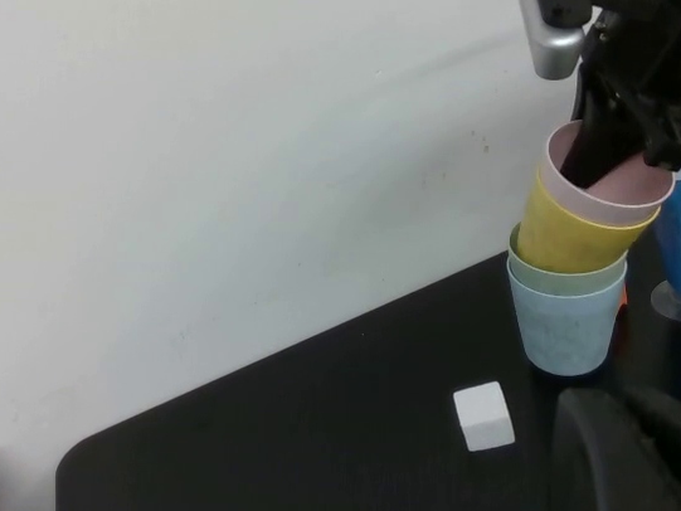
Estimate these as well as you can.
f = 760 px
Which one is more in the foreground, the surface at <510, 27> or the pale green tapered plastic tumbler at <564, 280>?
Looks like the pale green tapered plastic tumbler at <564, 280>.
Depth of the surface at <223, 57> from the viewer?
Its depth is about 56.0cm.
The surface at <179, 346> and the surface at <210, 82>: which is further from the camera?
The surface at <179, 346> is the more distant one.
